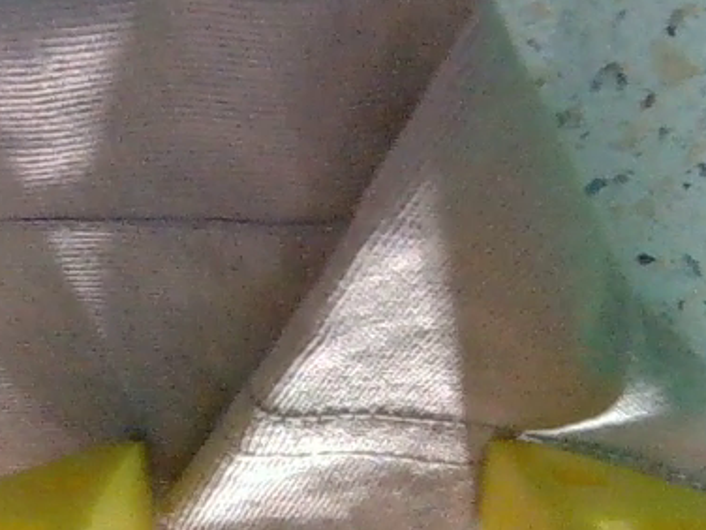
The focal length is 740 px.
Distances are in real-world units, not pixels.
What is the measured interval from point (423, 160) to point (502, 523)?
0.046 m

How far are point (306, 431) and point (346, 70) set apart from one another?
41 millimetres

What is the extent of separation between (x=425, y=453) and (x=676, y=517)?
0.096ft

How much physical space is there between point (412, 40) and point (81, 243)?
0.042 m

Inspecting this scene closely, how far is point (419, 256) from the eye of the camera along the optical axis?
0.245ft

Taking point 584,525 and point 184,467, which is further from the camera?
point 184,467

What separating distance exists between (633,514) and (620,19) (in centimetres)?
4.8

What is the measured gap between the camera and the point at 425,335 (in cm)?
8.1

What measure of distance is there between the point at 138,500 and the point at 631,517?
0.054m

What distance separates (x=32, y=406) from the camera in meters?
0.089

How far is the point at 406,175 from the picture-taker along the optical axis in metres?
0.070

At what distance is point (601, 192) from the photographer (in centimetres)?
8.3

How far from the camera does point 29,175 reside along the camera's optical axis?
0.247 ft

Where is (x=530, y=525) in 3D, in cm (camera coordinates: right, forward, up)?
(1.8, 7.9, -2.7)

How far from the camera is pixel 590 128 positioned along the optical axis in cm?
7.9

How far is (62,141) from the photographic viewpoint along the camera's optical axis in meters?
0.074

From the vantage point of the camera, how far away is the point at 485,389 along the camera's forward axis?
8.9 centimetres

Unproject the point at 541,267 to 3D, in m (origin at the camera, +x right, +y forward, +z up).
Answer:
(0.019, 0.078, 0.000)

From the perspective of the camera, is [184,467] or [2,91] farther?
[184,467]

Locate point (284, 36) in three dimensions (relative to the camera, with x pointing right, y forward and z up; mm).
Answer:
(-7, 70, 22)
